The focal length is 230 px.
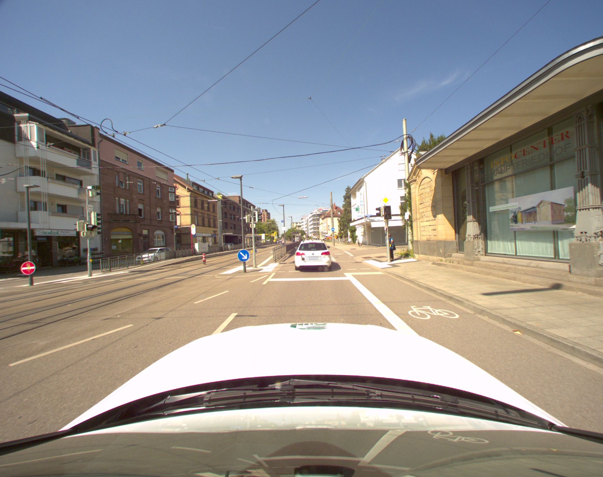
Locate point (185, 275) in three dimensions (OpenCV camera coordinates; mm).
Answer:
(-6298, 1982, 11845)

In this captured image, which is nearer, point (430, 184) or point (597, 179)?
point (597, 179)

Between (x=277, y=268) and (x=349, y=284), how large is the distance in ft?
17.7

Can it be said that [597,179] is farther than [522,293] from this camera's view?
Yes

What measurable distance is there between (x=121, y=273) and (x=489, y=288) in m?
18.7

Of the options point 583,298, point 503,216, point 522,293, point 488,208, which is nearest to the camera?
point 583,298

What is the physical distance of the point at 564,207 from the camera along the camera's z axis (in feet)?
17.7

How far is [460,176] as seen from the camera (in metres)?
10.4

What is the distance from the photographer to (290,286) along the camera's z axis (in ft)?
23.8

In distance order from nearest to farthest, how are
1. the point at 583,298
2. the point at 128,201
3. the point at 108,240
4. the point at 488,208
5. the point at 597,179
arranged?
the point at 583,298 → the point at 597,179 → the point at 488,208 → the point at 108,240 → the point at 128,201

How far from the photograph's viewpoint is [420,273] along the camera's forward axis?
8.16 meters

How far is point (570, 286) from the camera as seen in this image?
192 inches

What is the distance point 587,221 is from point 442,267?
3.99 metres

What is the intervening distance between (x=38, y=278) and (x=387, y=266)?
74.5 ft

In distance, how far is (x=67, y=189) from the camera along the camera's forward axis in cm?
2019

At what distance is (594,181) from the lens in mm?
5806

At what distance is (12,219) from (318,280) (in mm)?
25480

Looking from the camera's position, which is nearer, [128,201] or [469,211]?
[469,211]

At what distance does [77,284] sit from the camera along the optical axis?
35.2ft

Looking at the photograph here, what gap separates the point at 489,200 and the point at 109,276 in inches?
745

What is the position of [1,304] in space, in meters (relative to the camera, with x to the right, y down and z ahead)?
(-9.60, 2.09, 7.11)

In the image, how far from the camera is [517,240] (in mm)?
7222

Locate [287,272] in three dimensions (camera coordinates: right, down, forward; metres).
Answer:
(-0.84, 1.60, 10.39)
